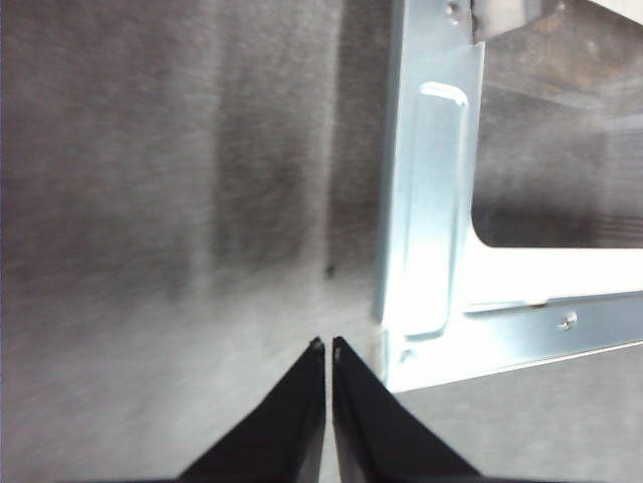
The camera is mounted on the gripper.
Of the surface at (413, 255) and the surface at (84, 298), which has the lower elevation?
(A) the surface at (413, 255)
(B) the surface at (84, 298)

B

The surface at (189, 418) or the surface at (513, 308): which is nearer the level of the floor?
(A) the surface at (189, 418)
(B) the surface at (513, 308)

A

